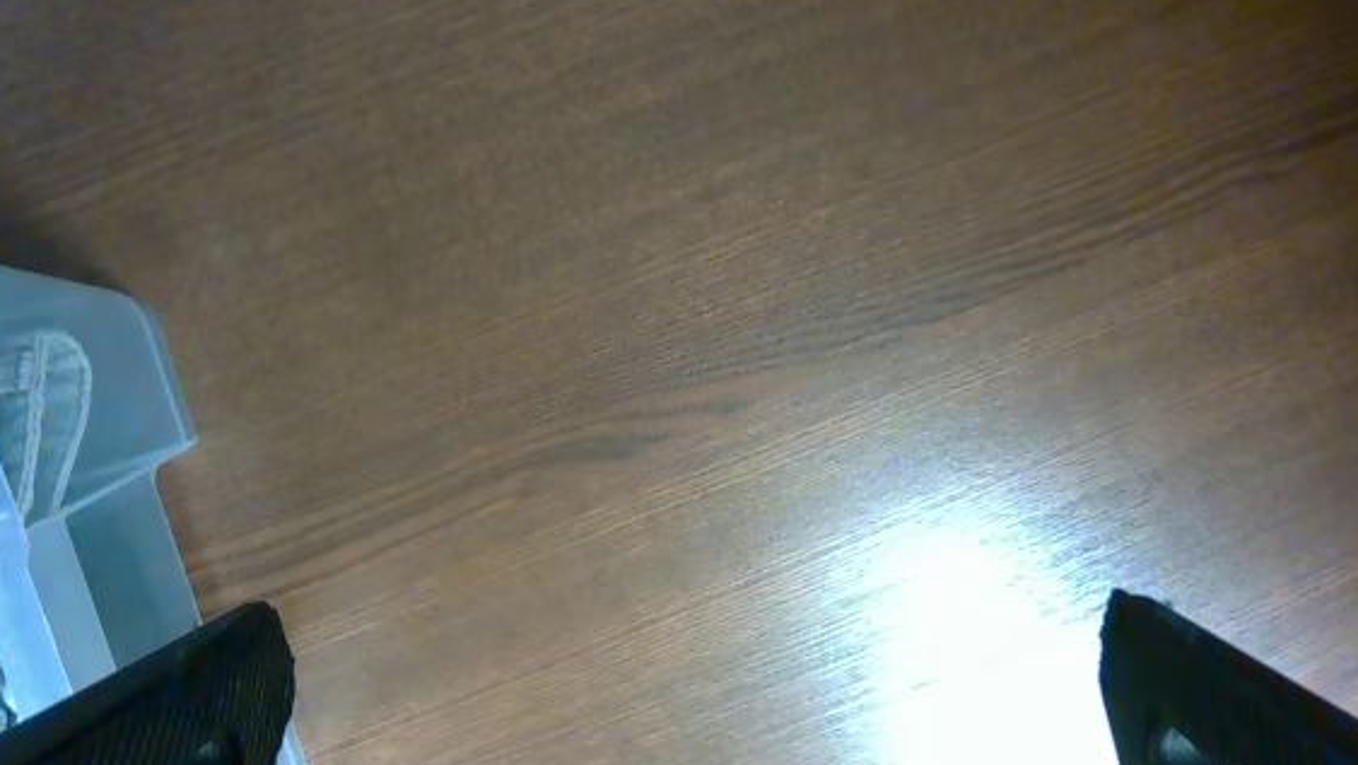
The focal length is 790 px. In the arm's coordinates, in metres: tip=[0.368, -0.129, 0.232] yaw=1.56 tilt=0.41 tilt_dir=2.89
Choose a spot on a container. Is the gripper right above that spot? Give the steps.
Container: at (78, 580)
Spot straight below the gripper: (607, 424)
Gap right in the picture ≈ -0.146 m
Gap up in the picture ≈ -0.030 m
Picture right, in the arm's axes = (cos(yaw), sin(yaw)) = (cos(1.56), sin(1.56)) = (0.011, 1.000)
Picture up, in the arm's axes = (-sin(yaw), cos(yaw)) = (-1.000, 0.011)
Move = gap right × picture right + gap up × picture up = -0.146 × (0.011, 1.000) + (-0.030) × (-1.000, 0.011) = (0.028, -0.146) m
Goal = tip + move = (0.368, -0.129) + (0.028, -0.146) = (0.396, -0.275) m
Distance to move = √(0.028² + (-0.146)²) = 0.149 m
Lined up (within 0.02 m)? 0.149 ≥ 0.02, so no
